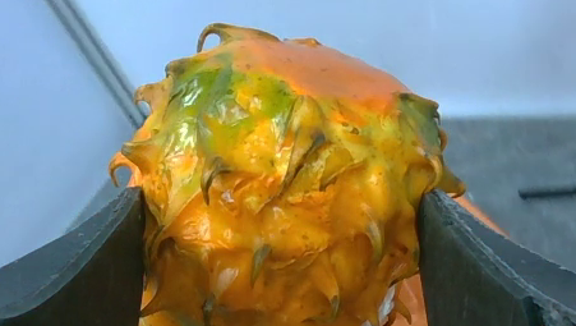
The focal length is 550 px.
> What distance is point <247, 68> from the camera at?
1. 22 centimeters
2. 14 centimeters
2
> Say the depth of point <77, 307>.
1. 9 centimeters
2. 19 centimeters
1
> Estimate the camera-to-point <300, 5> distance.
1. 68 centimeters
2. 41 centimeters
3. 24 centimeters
1
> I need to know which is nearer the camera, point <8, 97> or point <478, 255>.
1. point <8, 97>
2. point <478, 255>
2
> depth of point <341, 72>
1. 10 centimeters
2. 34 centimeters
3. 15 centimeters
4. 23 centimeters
3
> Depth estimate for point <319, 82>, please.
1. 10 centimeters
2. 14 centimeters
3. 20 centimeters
2
